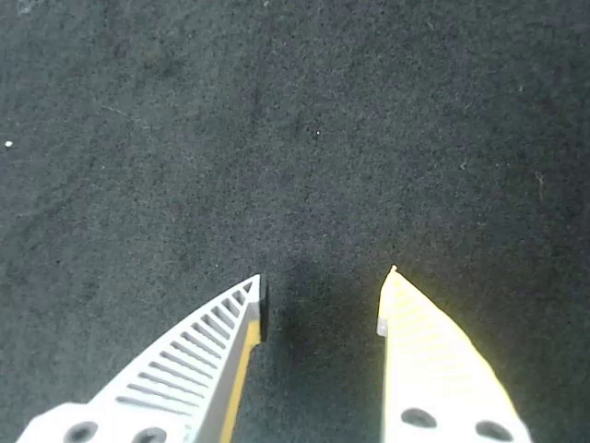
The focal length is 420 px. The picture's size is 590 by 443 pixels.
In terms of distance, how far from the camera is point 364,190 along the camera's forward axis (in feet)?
0.45

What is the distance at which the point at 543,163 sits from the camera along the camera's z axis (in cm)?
13.3

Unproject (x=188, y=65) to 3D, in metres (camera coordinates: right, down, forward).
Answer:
(-0.033, -0.052, 0.145)

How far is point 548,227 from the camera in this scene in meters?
0.13

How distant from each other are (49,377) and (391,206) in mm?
125

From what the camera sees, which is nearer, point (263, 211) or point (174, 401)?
point (174, 401)

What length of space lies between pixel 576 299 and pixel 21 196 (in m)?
0.18

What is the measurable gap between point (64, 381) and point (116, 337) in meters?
0.02

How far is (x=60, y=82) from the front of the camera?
14.8 cm

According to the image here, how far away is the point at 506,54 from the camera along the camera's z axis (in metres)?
0.14

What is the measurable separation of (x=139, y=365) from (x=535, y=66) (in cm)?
14.6

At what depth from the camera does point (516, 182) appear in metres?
0.13

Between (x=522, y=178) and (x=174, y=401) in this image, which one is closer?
(x=174, y=401)

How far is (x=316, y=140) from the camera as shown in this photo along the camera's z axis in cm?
13.9

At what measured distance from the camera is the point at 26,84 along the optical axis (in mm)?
149

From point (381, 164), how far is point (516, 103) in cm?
4.7

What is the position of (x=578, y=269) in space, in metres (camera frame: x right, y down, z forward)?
(0.091, 0.017, 0.130)

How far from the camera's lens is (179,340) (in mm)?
96

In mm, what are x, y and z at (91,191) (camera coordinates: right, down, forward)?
(-66, -8, 143)

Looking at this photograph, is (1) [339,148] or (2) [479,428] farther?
(1) [339,148]

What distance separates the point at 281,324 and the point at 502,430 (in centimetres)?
7.6
